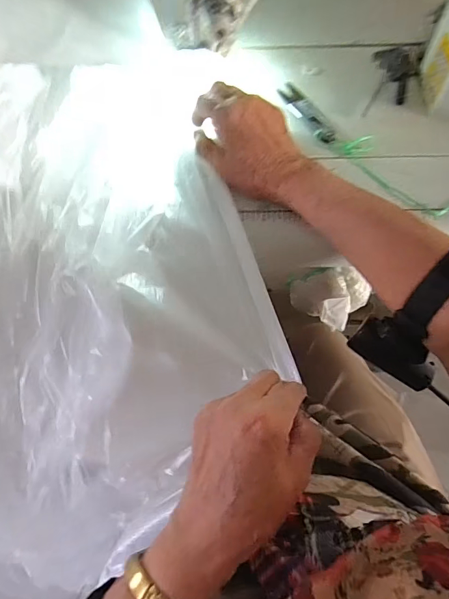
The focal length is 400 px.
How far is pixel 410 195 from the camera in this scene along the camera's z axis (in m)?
0.383

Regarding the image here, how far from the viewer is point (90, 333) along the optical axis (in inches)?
12.12

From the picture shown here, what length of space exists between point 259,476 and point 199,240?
0.210 meters

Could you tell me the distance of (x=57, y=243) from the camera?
326mm

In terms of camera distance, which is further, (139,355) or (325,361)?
(325,361)

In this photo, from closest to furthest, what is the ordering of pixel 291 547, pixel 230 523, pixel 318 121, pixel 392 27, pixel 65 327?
pixel 230 523 < pixel 291 547 < pixel 65 327 < pixel 318 121 < pixel 392 27

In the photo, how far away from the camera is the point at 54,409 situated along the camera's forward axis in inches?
13.11

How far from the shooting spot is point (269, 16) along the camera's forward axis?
1.601 feet

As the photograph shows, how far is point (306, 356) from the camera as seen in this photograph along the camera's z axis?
58.6cm

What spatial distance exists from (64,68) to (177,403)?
0.322 meters

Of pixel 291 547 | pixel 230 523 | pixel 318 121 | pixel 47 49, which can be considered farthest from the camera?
pixel 318 121

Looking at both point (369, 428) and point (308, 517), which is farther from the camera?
point (369, 428)

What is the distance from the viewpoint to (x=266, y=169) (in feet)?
1.165

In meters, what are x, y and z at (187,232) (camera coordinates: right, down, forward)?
(-0.034, -0.062, 0.368)

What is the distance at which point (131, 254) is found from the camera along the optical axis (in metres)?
0.347

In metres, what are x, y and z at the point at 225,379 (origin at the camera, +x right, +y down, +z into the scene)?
(0.001, 0.063, 0.317)

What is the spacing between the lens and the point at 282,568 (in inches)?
10.25

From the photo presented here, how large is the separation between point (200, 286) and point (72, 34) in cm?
26.8

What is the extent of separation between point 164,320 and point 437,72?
0.372m

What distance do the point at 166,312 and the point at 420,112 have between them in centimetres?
34.4

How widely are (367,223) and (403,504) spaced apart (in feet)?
0.849

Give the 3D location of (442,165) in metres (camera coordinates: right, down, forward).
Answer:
(0.214, -0.131, 0.394)

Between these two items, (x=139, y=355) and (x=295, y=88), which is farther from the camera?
(x=295, y=88)
